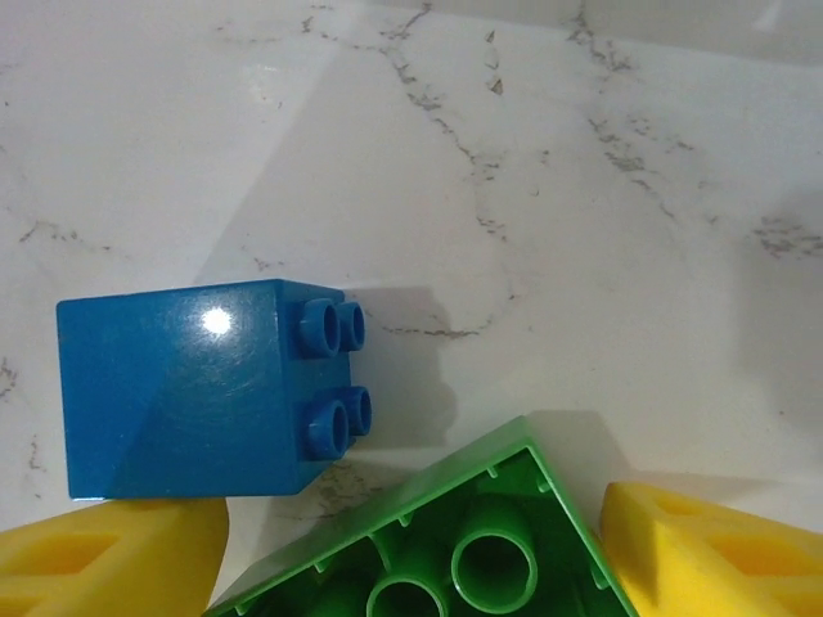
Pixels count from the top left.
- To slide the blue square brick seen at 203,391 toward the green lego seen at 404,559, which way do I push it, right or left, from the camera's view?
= right
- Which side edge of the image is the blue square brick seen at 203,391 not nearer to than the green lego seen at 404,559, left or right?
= right
